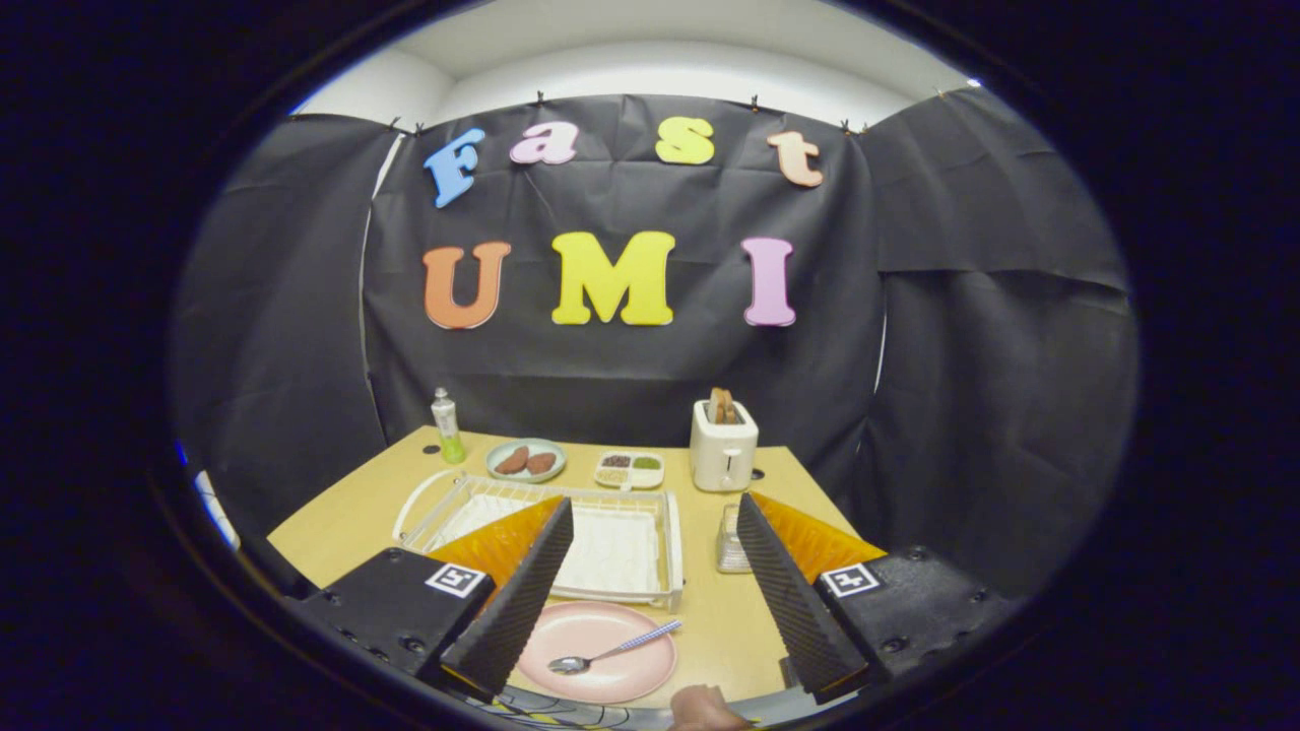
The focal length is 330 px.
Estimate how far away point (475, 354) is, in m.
0.878
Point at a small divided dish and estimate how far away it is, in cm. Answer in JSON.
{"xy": [630, 470], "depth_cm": 72.0}
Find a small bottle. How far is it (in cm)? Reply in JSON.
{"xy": [444, 407], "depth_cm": 64.0}
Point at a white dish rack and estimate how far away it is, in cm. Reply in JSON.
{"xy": [621, 567], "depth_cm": 41.0}
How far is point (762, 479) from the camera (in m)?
0.683
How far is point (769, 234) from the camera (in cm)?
86.8
